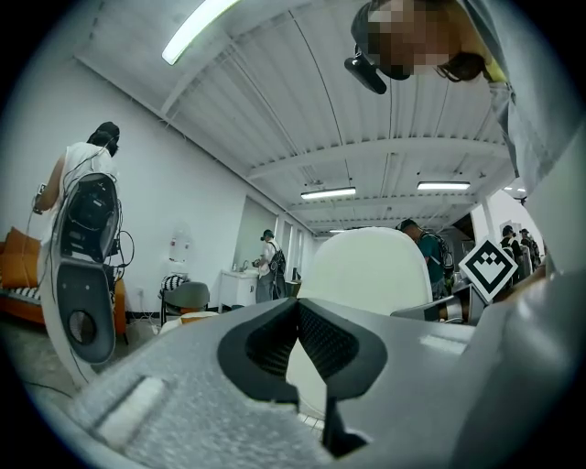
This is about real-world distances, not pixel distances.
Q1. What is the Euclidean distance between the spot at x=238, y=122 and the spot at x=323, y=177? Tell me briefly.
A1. It's about 194 centimetres.

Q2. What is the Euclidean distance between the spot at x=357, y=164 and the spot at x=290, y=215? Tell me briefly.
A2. It's about 289 centimetres.

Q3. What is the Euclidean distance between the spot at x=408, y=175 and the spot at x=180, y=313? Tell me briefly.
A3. It's about 415 centimetres.

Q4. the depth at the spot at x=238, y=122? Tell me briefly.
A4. It's 169 centimetres away.

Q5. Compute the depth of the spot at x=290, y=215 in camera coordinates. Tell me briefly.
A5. Depth: 480 centimetres.

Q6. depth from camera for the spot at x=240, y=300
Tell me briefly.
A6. Close to 215 centimetres.

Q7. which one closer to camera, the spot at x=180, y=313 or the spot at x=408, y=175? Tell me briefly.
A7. Looks like the spot at x=180, y=313.

